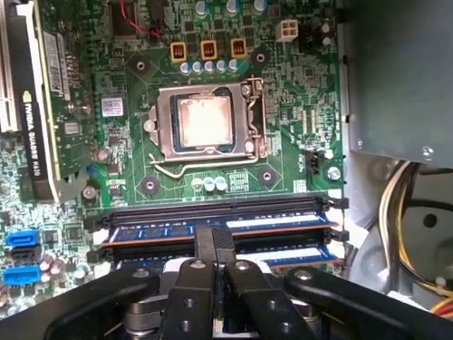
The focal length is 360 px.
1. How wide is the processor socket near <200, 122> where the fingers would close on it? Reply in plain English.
roughly 1.8 inches
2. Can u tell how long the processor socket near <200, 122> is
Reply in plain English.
I'd say 2.9 inches.
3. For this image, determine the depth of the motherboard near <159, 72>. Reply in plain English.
About 8.8 inches from the camera.
